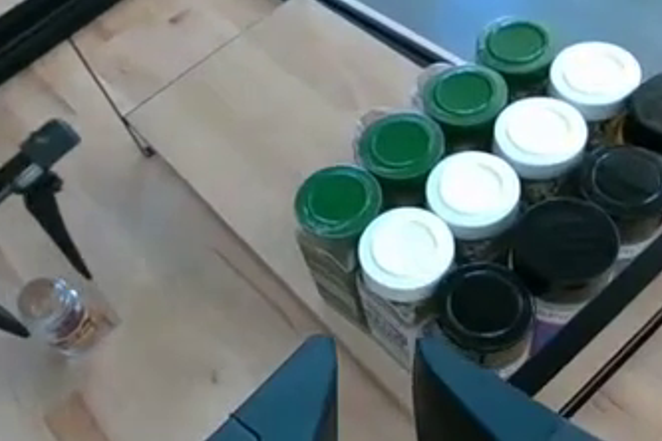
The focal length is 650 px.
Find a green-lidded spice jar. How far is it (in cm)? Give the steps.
Location: (513, 42)
Opposite edges: (477, 51), (549, 67)
Apparent span = sqrt((549 - 477)**2 + (67 - 51)**2) = 74 px
Physical span ~ 4.0 cm
Depth = focal length * physical span / apparent span = 650 * 4.0 / 74 = 35.1 cm
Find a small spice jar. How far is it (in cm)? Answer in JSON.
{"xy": [563, 233], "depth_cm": 28.6}
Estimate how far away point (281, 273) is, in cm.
43.9
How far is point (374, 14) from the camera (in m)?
0.584
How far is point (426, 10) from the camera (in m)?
1.791
